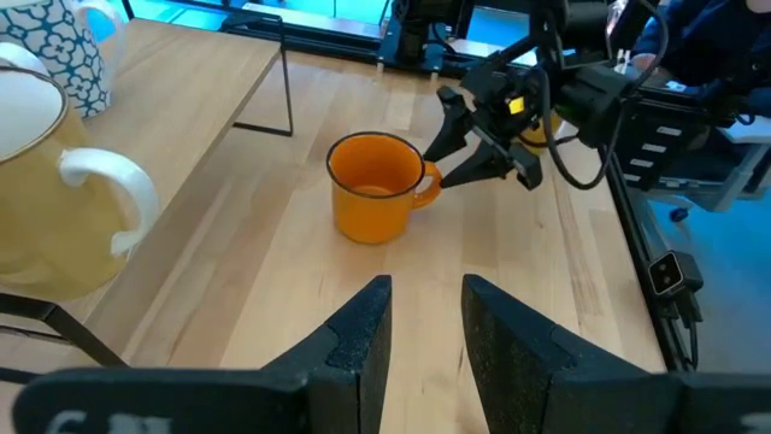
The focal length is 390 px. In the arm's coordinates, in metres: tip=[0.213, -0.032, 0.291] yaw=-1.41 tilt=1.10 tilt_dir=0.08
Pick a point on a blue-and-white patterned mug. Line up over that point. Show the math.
Blue-and-white patterned mug: at (43, 24)
Going straight down, the gripper lands: below the picture
Error right in the picture ≈ -0.274 m
Error up in the picture ≈ 0.258 m
Picture right, in the arm's axes = (cos(yaw), sin(yaw)) = (cos(-1.41), sin(-1.41)) = (0.160, -0.987)
Picture up, in the arm's axes = (-sin(yaw), cos(yaw)) = (0.987, 0.160)
Move = error right * picture right + error up * picture up = -0.274 * (0.160, -0.987) + 0.258 * (0.987, 0.160) = (0.211, 0.312) m
Goal = tip + move = (0.213, -0.032) + (0.211, 0.312) = (0.424, 0.280) m
Distance to move = sqrt(0.211^2 + 0.312^2) = 0.377 m
Already lined up (within 0.02 m)? 0.377 >= 0.02, so no
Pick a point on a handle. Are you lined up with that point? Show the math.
Handle: at (84, 162)
Going straight down, the gripper lands: below the picture
Error right in the picture ≈ -0.157 m
Error up in the picture ≈ 0.092 m
Picture right, in the arm's axes = (cos(yaw), sin(yaw)) = (cos(-1.41), sin(-1.41)) = (0.160, -0.987)
Picture up, in the arm's axes = (-sin(yaw), cos(yaw)) = (0.987, 0.160)
Move = error right * picture right + error up * picture up = -0.157 * (0.160, -0.987) + 0.092 * (0.987, 0.160) = (0.066, 0.170) m
Goal = tip + move = (0.213, -0.032) + (0.066, 0.170) = (0.279, 0.138) m
Distance to move = sqrt(0.066^2 + 0.170^2) = 0.182 m
Lined up (within 0.02 m)? 0.182 >= 0.02, so no
